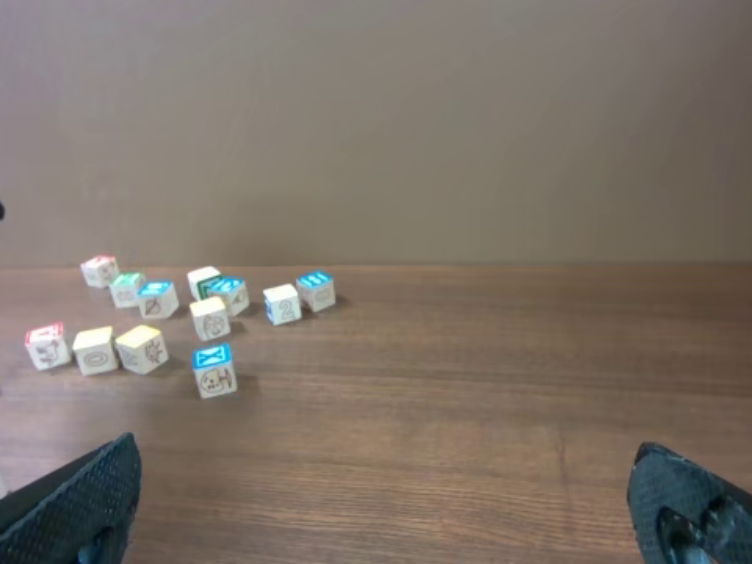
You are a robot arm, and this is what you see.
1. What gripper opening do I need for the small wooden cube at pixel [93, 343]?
~3.1 centimetres
